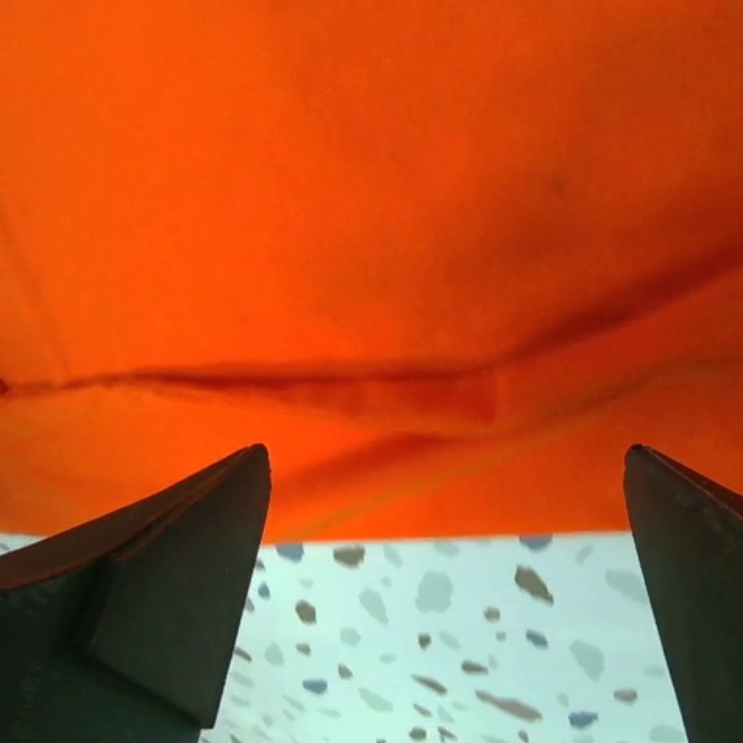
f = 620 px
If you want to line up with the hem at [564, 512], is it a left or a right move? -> right
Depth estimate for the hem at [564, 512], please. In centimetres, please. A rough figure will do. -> 21 centimetres
